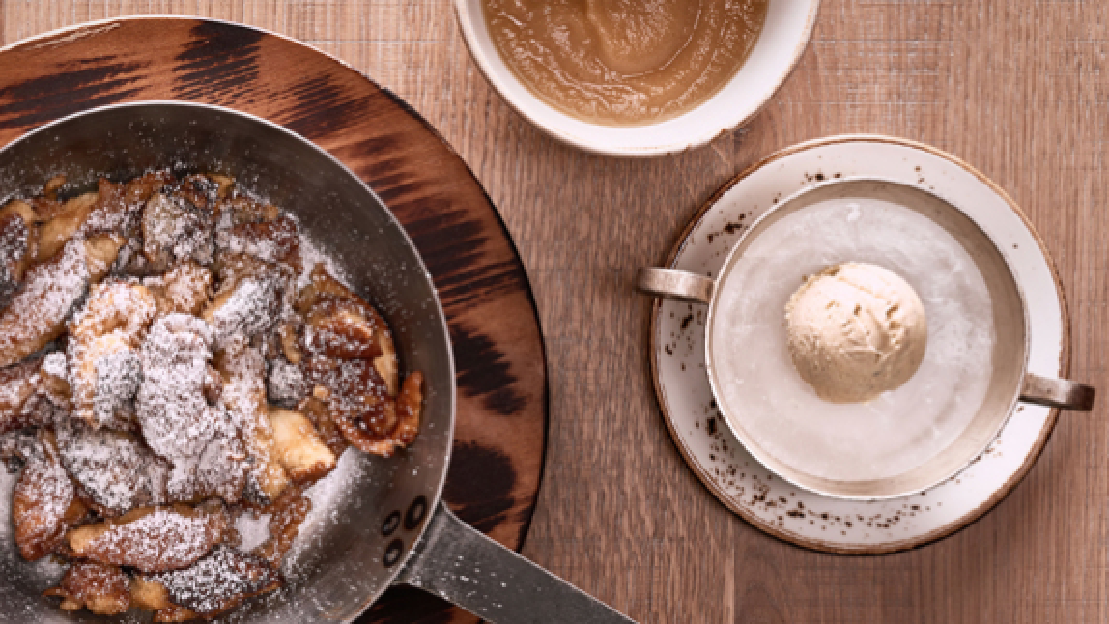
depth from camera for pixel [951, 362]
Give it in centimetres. 48.0
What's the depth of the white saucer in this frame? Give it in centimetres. 48.7
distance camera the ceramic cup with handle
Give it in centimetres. 46.8
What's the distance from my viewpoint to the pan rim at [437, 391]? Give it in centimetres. 43.3
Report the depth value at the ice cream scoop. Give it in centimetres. 45.2
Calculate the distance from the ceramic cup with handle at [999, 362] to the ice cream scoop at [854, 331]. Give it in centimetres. 6.7
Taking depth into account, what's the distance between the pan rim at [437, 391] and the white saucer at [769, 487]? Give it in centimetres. 15.6
